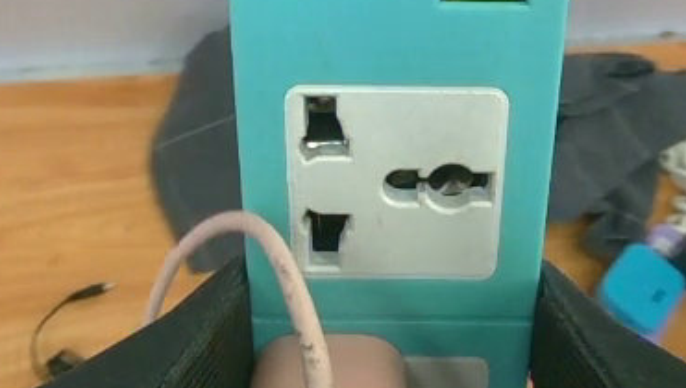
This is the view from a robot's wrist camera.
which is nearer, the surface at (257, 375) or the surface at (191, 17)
the surface at (257, 375)
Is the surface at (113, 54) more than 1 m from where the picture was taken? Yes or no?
no
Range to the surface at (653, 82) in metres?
about 0.719 m
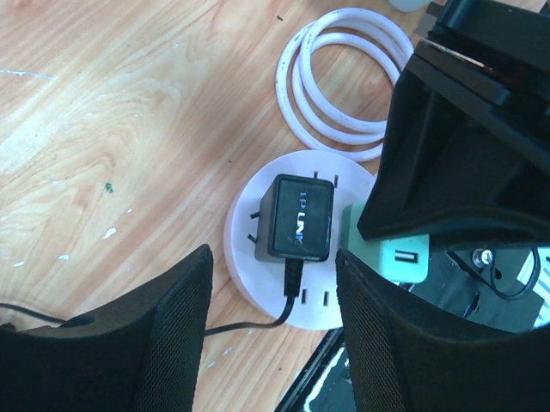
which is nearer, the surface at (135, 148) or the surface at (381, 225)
the surface at (381, 225)
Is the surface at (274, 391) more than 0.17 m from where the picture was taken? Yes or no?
yes
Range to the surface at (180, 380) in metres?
about 0.100 m
